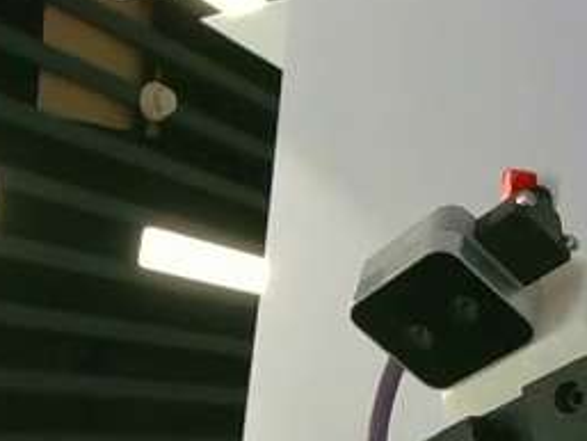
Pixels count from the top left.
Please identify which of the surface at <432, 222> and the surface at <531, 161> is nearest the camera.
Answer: The surface at <432, 222>
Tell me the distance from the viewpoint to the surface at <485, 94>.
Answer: Roughly 66.6 cm
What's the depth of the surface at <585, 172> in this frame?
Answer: Roughly 61.6 cm
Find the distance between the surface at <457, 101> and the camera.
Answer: Roughly 67.7 cm
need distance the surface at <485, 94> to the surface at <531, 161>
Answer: Roughly 6.2 cm
